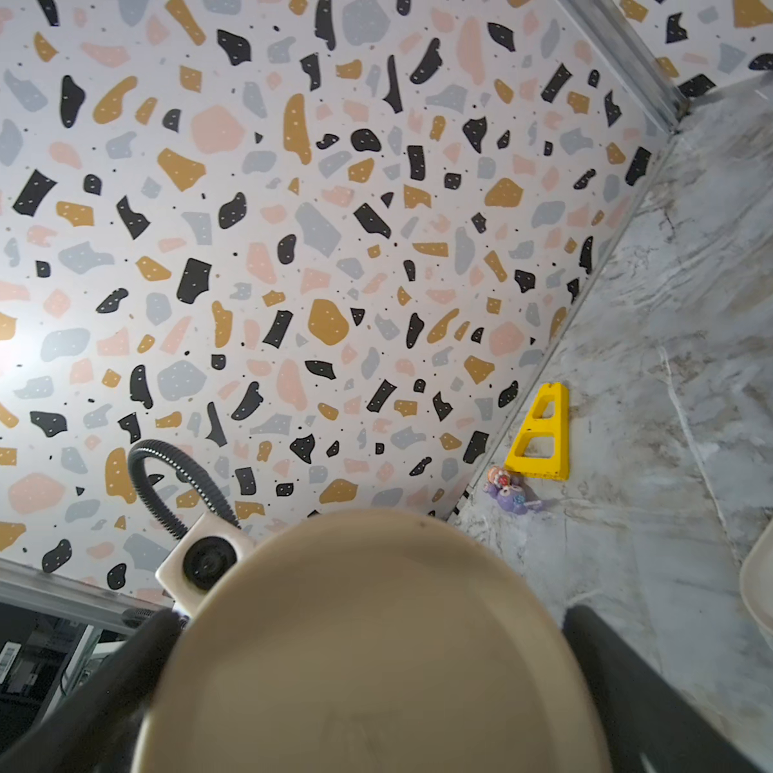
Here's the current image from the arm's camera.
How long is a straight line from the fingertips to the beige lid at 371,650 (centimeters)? approx. 1.2 centimeters
